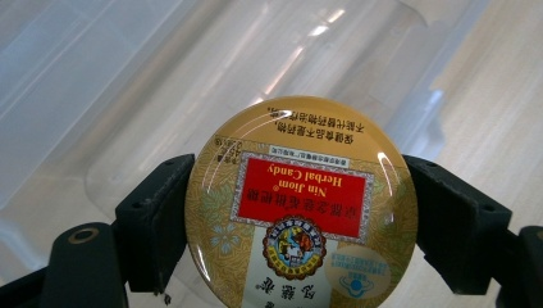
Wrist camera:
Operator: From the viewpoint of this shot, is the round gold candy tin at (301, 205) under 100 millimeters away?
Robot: Yes.
